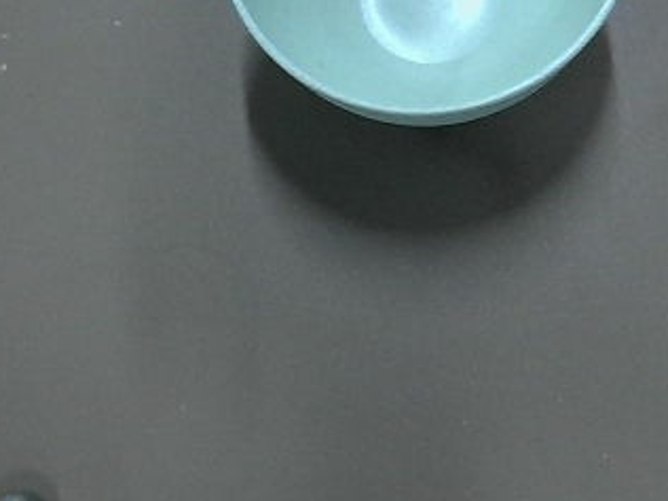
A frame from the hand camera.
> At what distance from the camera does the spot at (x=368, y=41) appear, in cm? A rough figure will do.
Estimated at 36 cm.
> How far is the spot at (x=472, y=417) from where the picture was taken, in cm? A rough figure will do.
Looks like 33 cm.
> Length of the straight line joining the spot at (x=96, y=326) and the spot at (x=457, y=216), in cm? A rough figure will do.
About 14 cm apart.
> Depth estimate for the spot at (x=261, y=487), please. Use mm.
Estimated at 339 mm.
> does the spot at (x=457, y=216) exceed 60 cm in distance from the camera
No
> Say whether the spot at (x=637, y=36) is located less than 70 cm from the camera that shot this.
Yes
